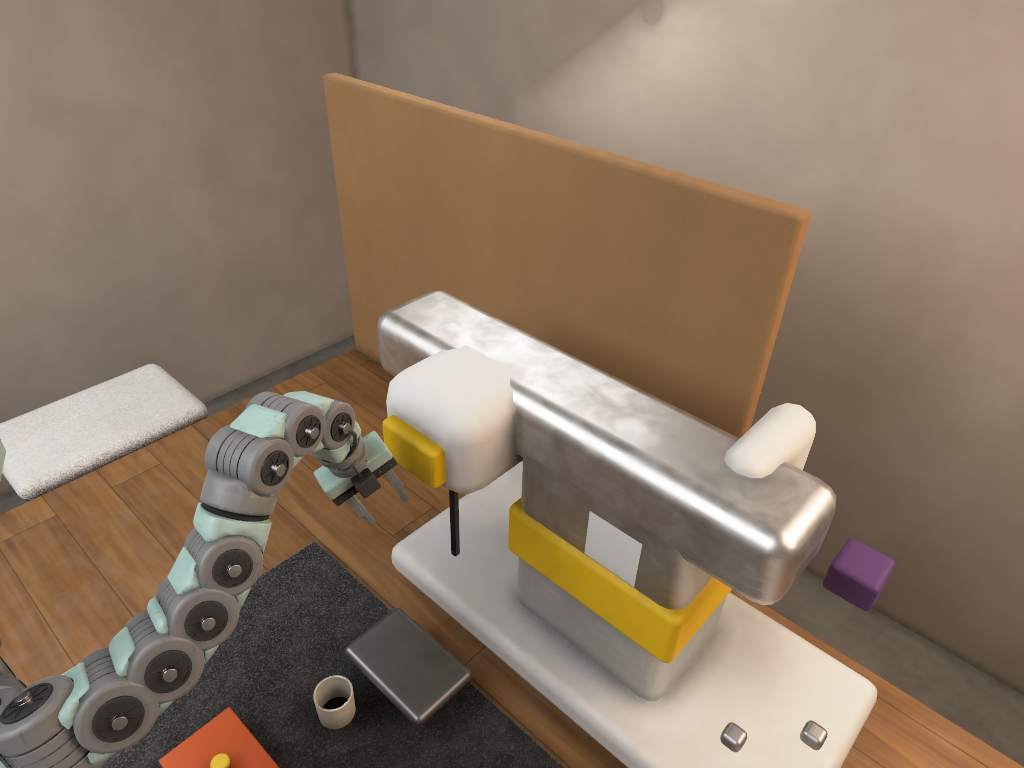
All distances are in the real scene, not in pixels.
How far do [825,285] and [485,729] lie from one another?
1.563 meters

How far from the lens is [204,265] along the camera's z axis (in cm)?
302.6

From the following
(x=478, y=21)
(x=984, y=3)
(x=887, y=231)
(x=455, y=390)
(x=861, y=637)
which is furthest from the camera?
(x=478, y=21)

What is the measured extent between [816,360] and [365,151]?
148.3 centimetres

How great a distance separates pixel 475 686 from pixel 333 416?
2.349 ft

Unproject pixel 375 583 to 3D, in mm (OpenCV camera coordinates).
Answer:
(-303, 443, 1576)

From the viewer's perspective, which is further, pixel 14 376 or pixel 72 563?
pixel 14 376

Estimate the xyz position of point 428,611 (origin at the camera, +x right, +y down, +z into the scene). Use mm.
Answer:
(-179, 487, 1520)

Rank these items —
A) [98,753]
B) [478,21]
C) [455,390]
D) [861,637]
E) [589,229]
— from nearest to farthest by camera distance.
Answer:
[98,753]
[455,390]
[589,229]
[861,637]
[478,21]

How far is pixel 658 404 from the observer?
1.125 meters

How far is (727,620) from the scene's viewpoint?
4.544ft

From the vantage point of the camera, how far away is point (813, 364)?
7.325 ft

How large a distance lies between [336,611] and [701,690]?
748 millimetres

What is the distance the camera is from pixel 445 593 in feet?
4.688

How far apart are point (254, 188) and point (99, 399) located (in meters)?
1.342

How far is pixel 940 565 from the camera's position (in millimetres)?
2222

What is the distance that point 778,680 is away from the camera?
128.4cm

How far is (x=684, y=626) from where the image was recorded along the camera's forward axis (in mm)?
1105

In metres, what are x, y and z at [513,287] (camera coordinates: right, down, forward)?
(0.004, -0.230, 1.691)

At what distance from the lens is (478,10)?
255.5 centimetres

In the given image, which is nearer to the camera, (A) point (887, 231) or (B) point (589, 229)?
(B) point (589, 229)

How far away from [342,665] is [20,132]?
83.48 inches
